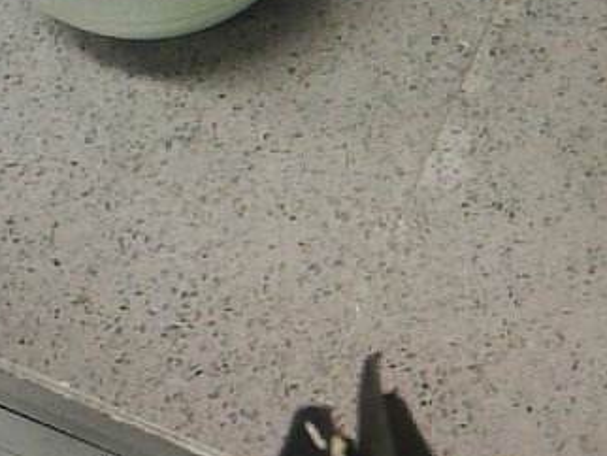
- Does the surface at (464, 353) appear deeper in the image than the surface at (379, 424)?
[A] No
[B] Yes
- [B] Yes
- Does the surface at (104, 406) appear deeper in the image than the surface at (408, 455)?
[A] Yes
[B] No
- [A] Yes
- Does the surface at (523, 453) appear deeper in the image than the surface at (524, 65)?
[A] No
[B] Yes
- [A] No
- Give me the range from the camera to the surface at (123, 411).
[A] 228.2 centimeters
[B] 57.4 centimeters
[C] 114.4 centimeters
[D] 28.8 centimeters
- [D] 28.8 centimeters
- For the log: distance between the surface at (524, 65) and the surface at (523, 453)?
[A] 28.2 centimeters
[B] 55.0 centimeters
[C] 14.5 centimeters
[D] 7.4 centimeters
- [C] 14.5 centimeters
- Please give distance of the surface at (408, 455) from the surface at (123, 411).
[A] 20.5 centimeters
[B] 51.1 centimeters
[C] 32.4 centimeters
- [A] 20.5 centimeters
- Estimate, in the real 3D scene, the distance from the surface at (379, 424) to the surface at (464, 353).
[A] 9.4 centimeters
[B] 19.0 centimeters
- [B] 19.0 centimeters
